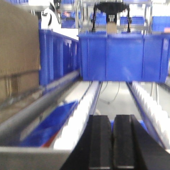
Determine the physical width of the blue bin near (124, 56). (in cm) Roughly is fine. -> 17 cm
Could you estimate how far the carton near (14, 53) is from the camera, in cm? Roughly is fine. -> 33 cm
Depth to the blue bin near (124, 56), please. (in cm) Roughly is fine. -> 63 cm
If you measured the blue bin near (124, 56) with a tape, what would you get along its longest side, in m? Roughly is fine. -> 0.32 m
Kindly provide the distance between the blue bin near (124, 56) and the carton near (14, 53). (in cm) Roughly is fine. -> 39 cm
